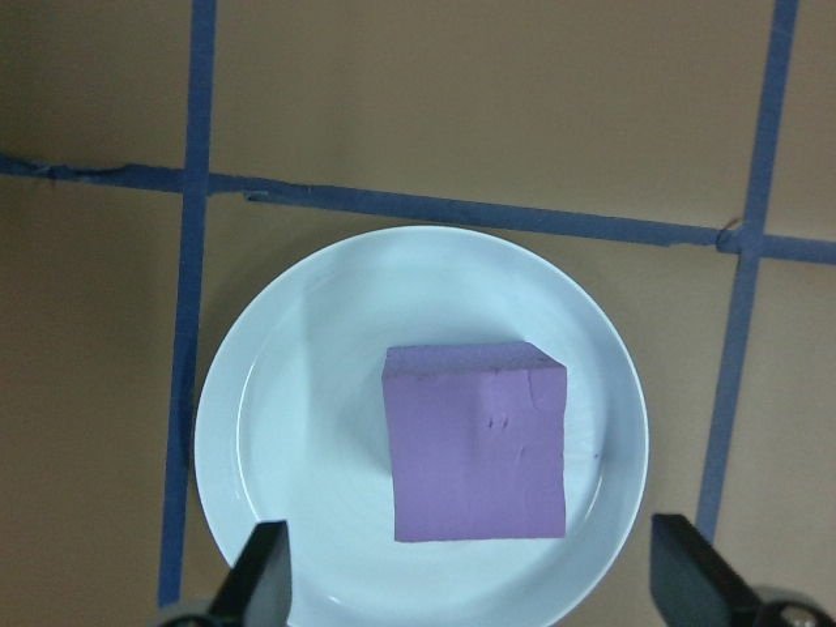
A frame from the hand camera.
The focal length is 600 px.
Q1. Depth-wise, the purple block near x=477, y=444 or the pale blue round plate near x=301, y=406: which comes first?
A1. purple block

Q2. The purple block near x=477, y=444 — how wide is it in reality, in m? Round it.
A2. 0.06

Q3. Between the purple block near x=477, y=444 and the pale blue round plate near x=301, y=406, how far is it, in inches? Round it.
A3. 4

